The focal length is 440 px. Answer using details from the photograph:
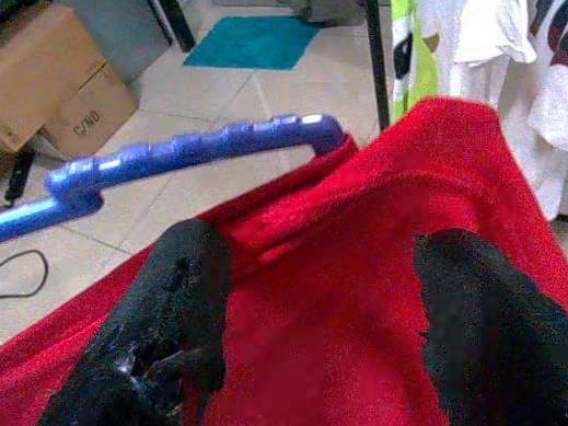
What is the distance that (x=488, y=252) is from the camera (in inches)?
3.20

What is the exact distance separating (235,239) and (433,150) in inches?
2.17

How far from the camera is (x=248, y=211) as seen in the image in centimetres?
10.8

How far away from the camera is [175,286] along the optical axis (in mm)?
71

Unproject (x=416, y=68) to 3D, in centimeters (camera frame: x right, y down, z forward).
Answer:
(22.6, -24.6, 74.2)

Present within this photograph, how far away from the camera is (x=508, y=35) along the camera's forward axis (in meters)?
0.467

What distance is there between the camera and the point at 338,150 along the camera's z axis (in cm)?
10.6

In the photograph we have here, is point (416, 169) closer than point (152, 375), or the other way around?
point (152, 375)

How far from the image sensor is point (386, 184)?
0.358 feet

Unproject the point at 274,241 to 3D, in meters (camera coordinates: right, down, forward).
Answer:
(-0.002, 0.007, 0.104)

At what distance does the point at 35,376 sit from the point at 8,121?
137.6 centimetres

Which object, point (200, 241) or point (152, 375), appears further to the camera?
point (200, 241)

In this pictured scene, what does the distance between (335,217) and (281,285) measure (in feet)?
0.073

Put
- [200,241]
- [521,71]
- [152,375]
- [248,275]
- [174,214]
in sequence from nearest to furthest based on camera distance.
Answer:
[152,375] → [200,241] → [248,275] → [521,71] → [174,214]

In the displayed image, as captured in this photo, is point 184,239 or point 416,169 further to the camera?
point 416,169

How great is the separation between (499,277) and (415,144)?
0.152ft

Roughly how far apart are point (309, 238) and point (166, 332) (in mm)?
53

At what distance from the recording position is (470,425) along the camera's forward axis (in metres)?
0.073

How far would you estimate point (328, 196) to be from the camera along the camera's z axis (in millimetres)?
101

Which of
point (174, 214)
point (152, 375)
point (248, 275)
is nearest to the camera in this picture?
point (152, 375)

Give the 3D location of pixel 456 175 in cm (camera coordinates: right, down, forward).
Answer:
(4.6, -1.0, 11.7)

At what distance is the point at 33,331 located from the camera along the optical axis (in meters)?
0.121

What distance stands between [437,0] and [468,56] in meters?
0.156
